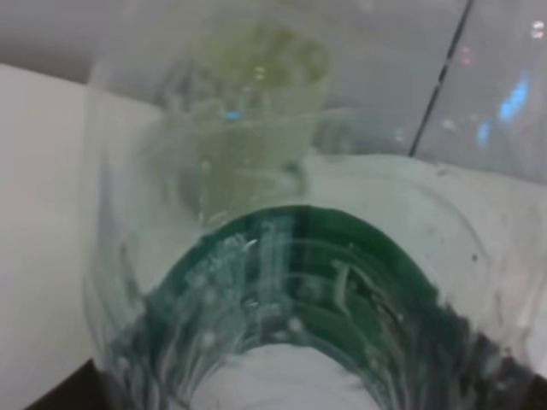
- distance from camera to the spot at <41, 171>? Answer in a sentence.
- Seen from the camera, the spot at <41, 171> lies at a depth of 12.7 in.
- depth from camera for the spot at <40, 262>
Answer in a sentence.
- The scene depth at the spot at <40, 262> is 10.7 in.
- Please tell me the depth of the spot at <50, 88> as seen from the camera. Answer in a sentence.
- The camera sees the spot at <50, 88> at a depth of 15.5 in.
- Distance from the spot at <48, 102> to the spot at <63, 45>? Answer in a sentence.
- Taking depth into account, the spot at <63, 45> and the spot at <48, 102> are 1.9 in apart.
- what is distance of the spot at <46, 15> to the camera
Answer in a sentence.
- The camera sees the spot at <46, 15> at a depth of 14.9 in.
